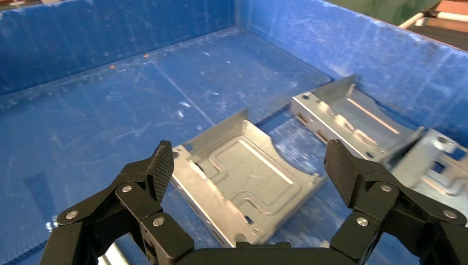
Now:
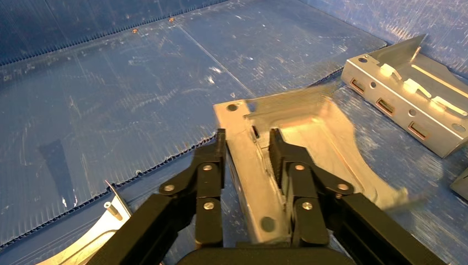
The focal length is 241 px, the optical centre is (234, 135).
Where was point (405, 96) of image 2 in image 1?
[335, 128]
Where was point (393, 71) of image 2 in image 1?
[327, 107]
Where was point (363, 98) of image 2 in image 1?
[307, 128]
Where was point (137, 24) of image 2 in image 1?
[114, 60]
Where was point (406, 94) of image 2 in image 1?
[336, 126]
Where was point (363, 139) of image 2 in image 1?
[304, 164]
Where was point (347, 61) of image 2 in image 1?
[293, 98]
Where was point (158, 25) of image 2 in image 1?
[133, 61]
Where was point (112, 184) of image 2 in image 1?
hidden
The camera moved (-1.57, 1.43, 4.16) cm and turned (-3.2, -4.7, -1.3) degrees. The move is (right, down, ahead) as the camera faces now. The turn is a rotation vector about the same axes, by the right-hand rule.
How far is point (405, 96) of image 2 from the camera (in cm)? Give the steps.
In image 1: (335, 128)
Lens distortion: small
With the camera's turn undone = (335, 128) rotated by (3.2, 4.7, 1.3) degrees = (360, 117)
Shift in x = 360 - 405 = -45 px
Pixels from centre = 360 - 234 = 126 px
Depth = (focal length · move right - pixels from centre · move ahead) / shift = (241 · (-1.57) - 126 · 4.16) / (-45) = (-378.37 - 524.16) / (-45) = -902.53 / (-45) = 20.1 cm
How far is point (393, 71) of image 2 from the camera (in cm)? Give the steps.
In image 1: (327, 107)
Lens distortion: small
With the camera's turn undone = (327, 107) rotated by (3.2, 4.7, 1.3) degrees = (352, 94)
Shift in x = 352 - 393 = -41 px
Pixels from centre = 352 - 234 = 118 px
Depth = (focal length · move right - pixels from centre · move ahead) / shift = (241 · (-1.57) - 118 · 4.16) / (-41) = (-378.37 - 490.88) / (-41) = -869.25 / (-41) = 21.2 cm
